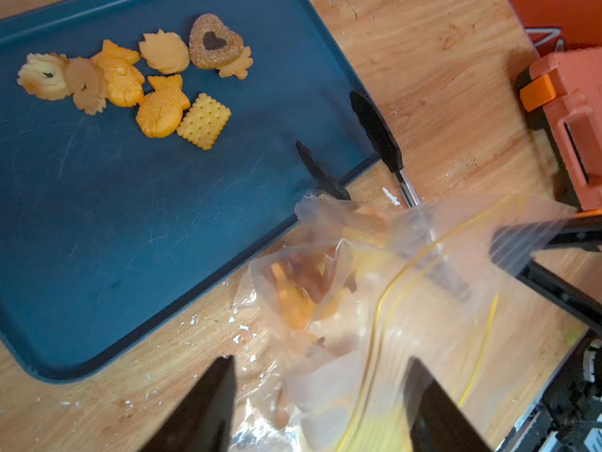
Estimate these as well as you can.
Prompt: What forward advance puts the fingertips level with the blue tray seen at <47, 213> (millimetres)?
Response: Roughly 138 mm ahead of the tips.

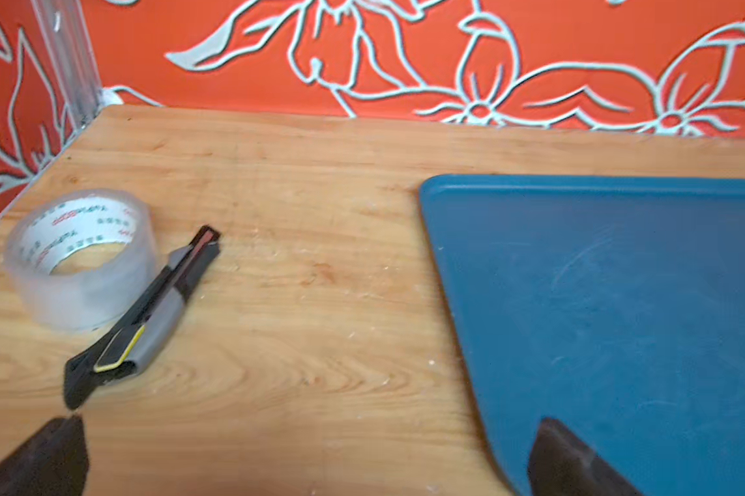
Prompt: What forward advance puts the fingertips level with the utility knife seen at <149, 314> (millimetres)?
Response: Roughly 156 mm ahead of the tips.

